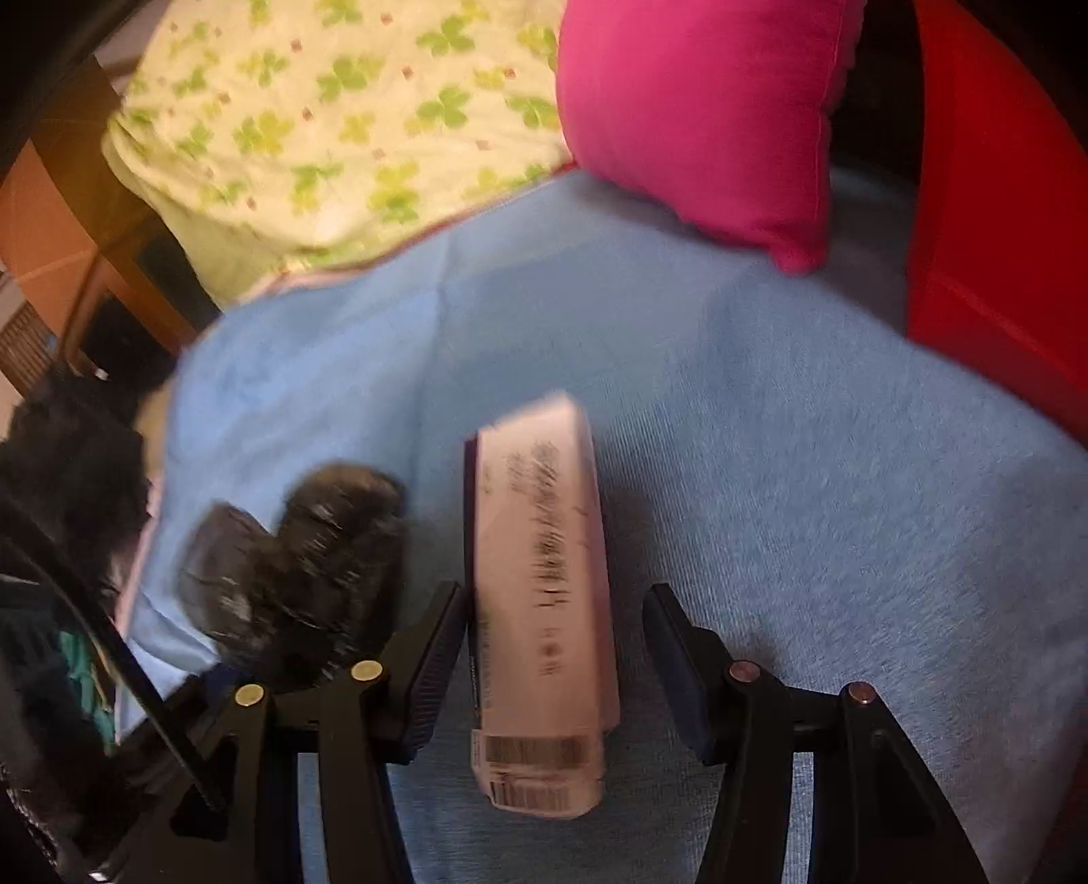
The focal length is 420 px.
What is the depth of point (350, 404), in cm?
26.6
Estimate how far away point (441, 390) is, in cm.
22.2
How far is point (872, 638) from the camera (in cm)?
9.2
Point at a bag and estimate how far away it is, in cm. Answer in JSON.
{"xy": [300, 572], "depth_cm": 14.3}
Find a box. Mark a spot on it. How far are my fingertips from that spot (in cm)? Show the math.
Where the fingertips would meet: pixel (554, 594), depth ≈ 12.9 cm
Box: pixel (538, 599), depth ≈ 10.7 cm
Ahead = object depth − fingertip depth = 10.7 − 12.9 = -2.2 cm
Right of the fingertips ≈ -0.5 cm
Down from the fingertips ≈ -0.5 cm
Straight-line distance = √(ahead² + right² + down²) = √((-2.2)² + (-0.5)² + (-0.5)²) = 2.3 cm
